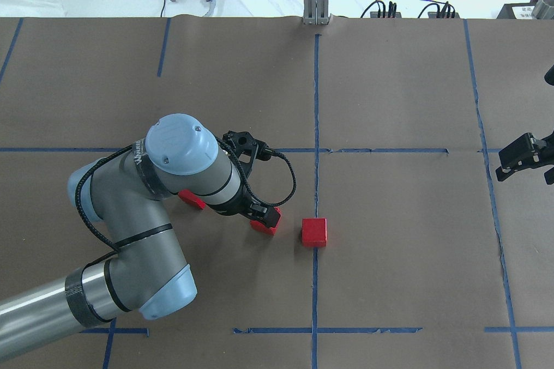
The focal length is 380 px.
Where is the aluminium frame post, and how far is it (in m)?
(315, 12), 0.990 m
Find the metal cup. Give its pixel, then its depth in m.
(543, 9), 1.078 m
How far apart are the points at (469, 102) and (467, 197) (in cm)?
25.4
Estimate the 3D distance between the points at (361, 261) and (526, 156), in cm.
39.1
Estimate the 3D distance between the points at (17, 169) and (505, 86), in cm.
118.9
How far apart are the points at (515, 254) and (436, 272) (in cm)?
17.8
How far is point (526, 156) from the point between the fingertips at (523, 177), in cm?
10.1
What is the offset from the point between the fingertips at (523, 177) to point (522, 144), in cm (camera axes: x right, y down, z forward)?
-4.9, -4.2, -9.2
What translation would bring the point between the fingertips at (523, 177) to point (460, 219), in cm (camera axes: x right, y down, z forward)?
-2.5, 8.2, 21.9
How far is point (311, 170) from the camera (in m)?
0.88
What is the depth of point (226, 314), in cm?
76.6
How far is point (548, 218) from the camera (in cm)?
84.3
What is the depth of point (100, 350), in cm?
73.8
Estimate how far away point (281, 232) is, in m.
0.82
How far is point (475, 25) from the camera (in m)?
1.03
